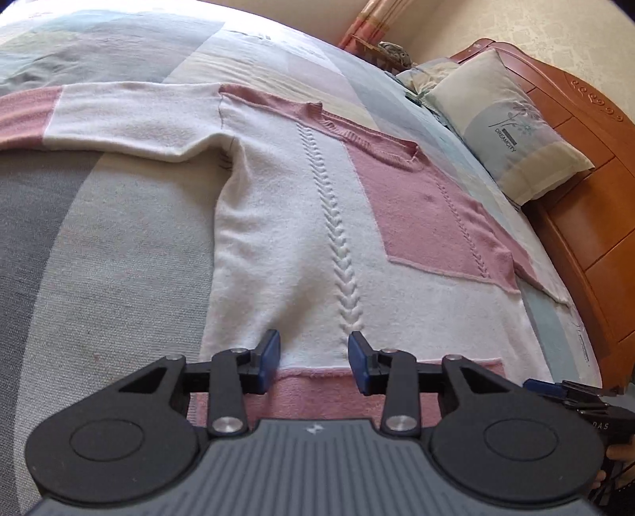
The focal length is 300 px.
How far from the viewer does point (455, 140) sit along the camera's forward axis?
89.1cm

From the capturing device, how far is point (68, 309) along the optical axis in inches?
4.44

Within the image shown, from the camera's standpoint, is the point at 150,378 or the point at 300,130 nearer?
the point at 150,378

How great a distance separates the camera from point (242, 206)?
20.9 cm

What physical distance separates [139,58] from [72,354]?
0.39m

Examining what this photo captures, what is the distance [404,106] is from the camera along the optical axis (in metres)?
0.80

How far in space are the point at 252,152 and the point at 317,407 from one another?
0.21 m

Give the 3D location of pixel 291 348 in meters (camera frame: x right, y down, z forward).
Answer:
(-0.013, 0.045, 0.163)

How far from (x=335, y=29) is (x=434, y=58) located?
817mm

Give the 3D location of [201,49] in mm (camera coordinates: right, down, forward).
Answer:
(-193, -376, 377)

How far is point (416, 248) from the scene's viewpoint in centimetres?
29.8

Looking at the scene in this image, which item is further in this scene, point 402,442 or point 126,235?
point 126,235

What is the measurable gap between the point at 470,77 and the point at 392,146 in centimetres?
81.9

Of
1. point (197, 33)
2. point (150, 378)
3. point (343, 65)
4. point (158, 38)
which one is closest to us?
point (150, 378)

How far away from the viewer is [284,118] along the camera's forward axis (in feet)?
1.09

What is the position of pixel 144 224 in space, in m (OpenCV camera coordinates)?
(-0.107, -0.028, 0.162)

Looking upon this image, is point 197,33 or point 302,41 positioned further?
point 302,41

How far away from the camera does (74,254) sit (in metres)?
0.13

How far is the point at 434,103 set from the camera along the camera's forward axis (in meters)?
1.05

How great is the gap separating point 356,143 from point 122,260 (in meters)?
0.34

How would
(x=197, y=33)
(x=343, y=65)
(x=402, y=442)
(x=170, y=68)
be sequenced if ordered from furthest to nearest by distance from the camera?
1. (x=343, y=65)
2. (x=197, y=33)
3. (x=170, y=68)
4. (x=402, y=442)

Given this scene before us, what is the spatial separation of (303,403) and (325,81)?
24.25 inches

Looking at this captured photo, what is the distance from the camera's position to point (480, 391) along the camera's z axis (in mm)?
76
